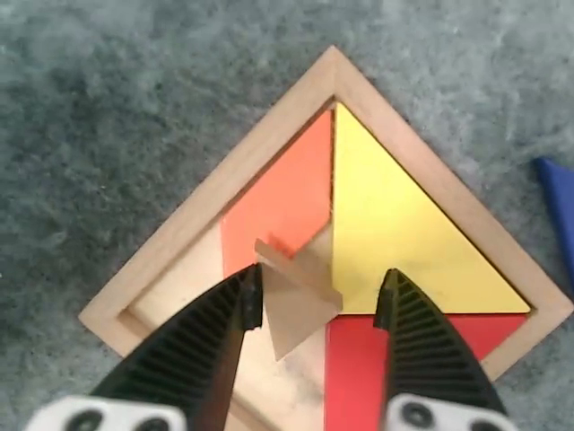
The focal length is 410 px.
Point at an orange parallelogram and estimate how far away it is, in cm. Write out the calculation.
Location: (278, 202)
Edges: (223, 268), (331, 160)
Size in pixels = √((331 − 223)² + (268 − 160)²) = 153 px
True size ≈ 5.2 cm
Depth = focal length × true size ÷ size in pixels = 410 × 5.2 ÷ 153 = 13.9 cm
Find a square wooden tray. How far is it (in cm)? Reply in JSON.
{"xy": [170, 247], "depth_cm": 13.6}
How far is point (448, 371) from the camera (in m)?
0.085
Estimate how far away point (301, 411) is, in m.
0.153
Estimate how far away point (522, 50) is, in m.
0.131
